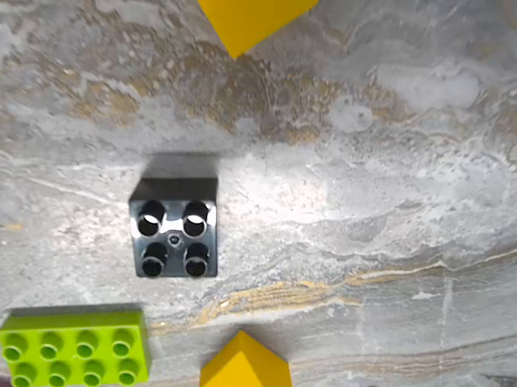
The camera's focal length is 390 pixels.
Of the two sideways gaps around the lime brick at <88, 349>, is the gap to the left border the smaller one?
Answer:
Yes.
If a crop mistakenly cut the lime brick at <88, 349> out of the photo, which half was removed, left or right?
Answer:
Left.
